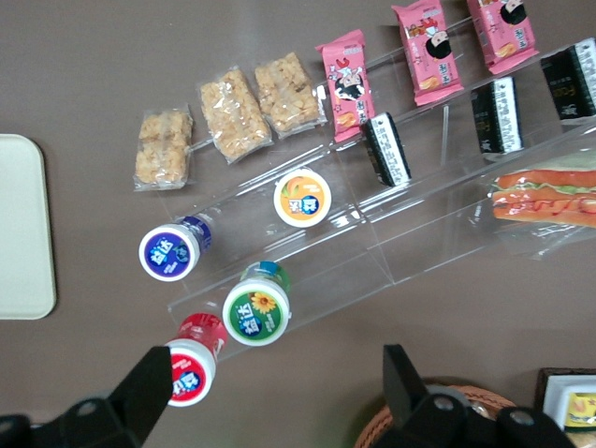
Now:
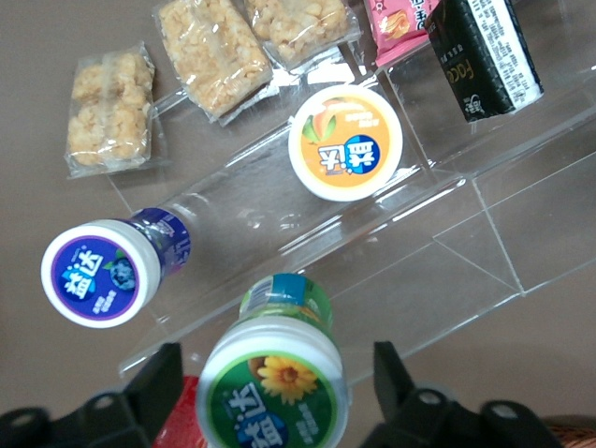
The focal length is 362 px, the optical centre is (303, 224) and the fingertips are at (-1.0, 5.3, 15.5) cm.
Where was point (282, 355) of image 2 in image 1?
[262, 292]
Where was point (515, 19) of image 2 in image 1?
[397, 139]
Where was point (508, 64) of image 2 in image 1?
[392, 162]
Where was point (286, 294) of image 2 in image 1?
[266, 270]
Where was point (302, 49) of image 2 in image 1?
[290, 125]
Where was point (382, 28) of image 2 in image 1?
[338, 121]
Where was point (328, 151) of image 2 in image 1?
[293, 202]
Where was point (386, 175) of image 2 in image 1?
[321, 216]
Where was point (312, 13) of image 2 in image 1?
[297, 106]
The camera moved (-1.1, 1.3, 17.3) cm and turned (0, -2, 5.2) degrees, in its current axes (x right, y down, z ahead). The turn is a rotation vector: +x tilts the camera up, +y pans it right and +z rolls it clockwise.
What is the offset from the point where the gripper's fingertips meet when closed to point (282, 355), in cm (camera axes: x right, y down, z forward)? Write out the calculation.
Same point in image 1: (262, 292)
Lens distortion: small
Without the rotation = (262, 292) rotated by (0, 2, -5.2) degrees = (281, 295)
Disparity in y = 295 - 355 = -60 px
Pixels from centre = 295 - 224 = 71 px
Depth = (focal length * move down - pixels from centre * move ahead) / disparity = (362 * 1.3 - 71 * 17.3) / (-60) = (470.6 - 1228.3) / (-60) = -757.7 / (-60) = 12.6 cm
Right of the camera = (x - centre x) * depth / focal length = (282 - 303) * 12.6 / 362 = -0.7 cm
Down from the camera = (y - centre y) * depth / focal length = (355 - 224) * 12.6 / 362 = 4.6 cm
Offset = (right, down, depth) - fingertips = (-0.7, 4.6, 12.6) - (-1.0, 5.3, 15.5) = (0.3, -0.7, -2.9) cm
Is that point where the fingertips would close? maybe
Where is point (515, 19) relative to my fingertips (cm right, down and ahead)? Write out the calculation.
Same point in image 1: (397, 139)
Lens distortion: small
Without the rotation = (397, 139) rotated by (0, 2, -5.2) degrees = (402, 129)
Disparity in x = 402 - 515 = -113 px
Pixels from centre = 402 - 303 = 99 px
Depth = (focal length * move right - pixels from centre * move ahead) / disparity = (362 * (-1.1) - 99 * 17.3) / (-113) = (-398.2 - 1712.7) / (-113) = -2110.9 / (-113) = 18.7 cm
Right of the camera: about 11.1 cm
Down from the camera: about -10.8 cm
Offset = (right, down, depth) - fingertips = (11.1, -10.8, 18.7) - (-1.0, 5.3, 15.5) = (12.1, -16.1, 3.2) cm
Is that point where the fingertips would close? no
